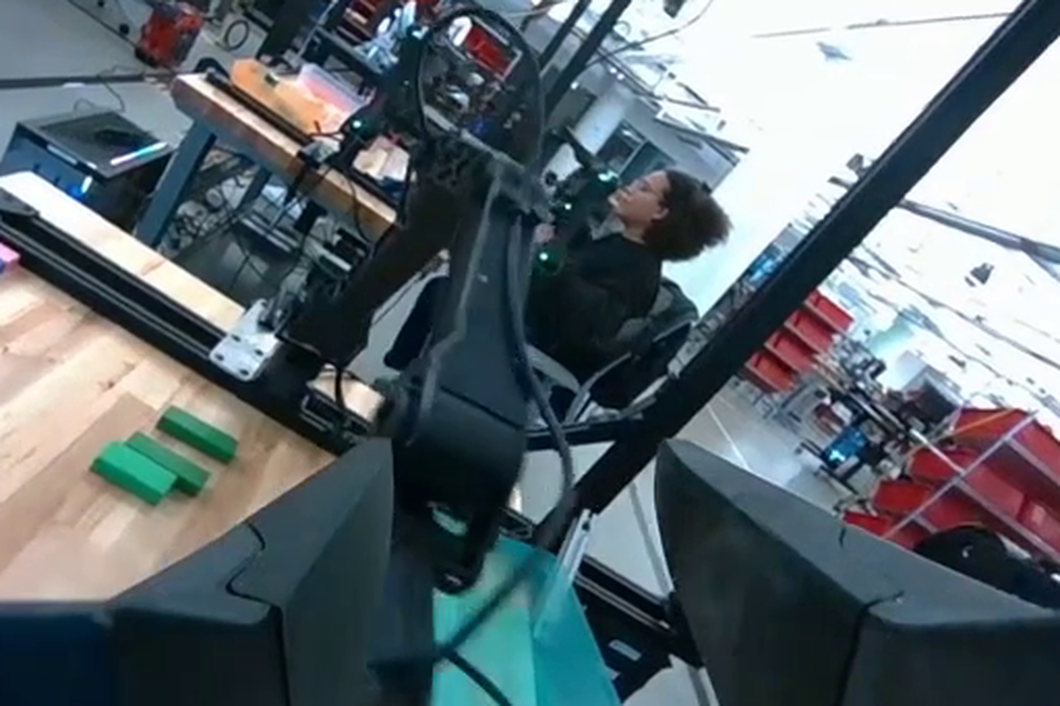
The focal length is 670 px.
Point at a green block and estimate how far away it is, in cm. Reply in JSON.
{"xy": [183, 425], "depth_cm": 62.6}
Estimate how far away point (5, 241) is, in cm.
67.2
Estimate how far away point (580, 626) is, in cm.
67.6
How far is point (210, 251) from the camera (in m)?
2.37
